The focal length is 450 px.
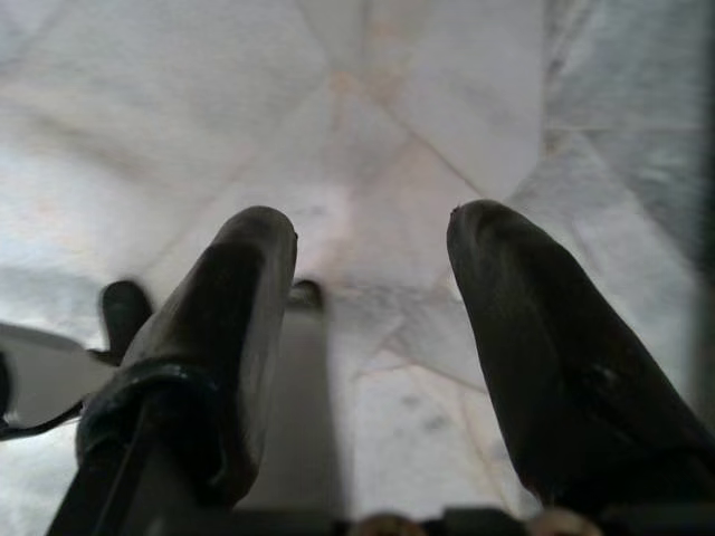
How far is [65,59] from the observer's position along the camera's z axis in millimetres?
620

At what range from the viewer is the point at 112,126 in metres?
0.62

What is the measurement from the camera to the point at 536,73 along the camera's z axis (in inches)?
25.00

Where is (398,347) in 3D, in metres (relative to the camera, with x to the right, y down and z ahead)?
(0.060, 0.125, 0.651)

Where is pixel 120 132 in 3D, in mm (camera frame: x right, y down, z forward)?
(-331, -180, 623)

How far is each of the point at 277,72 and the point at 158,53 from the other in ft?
0.55

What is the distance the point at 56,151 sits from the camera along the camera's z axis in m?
0.62

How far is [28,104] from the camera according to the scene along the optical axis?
2.035 ft

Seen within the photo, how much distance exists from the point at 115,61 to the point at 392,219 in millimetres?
444

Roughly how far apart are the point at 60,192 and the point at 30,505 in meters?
0.46

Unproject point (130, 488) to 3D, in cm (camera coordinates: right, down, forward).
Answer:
(-3.3, 3.3, 6.5)

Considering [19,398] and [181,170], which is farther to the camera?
[181,170]

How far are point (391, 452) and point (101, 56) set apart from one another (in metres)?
0.70

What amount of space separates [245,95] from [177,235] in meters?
0.22

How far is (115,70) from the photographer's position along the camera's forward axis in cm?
62.1

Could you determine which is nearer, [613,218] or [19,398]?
[19,398]

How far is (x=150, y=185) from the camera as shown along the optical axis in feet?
2.05

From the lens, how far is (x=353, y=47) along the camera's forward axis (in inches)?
24.66

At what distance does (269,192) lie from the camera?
0.63 meters

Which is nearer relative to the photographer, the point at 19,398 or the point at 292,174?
the point at 19,398

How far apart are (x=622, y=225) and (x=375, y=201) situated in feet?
1.19
